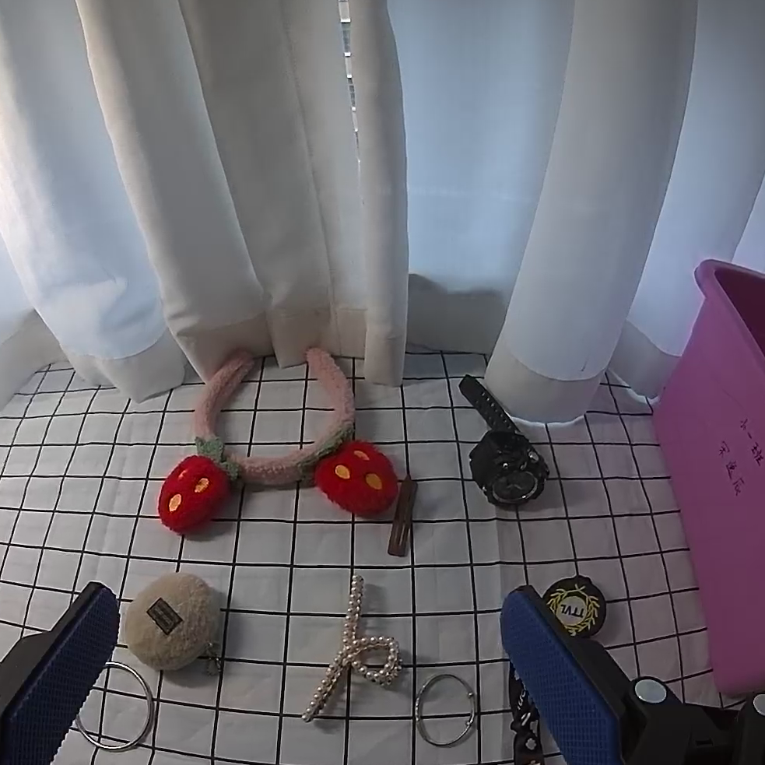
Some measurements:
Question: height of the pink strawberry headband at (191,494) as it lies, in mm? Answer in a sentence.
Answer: Its top is 36 mm up.

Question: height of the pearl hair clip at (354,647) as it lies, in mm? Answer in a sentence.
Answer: Its top is 31 mm up.

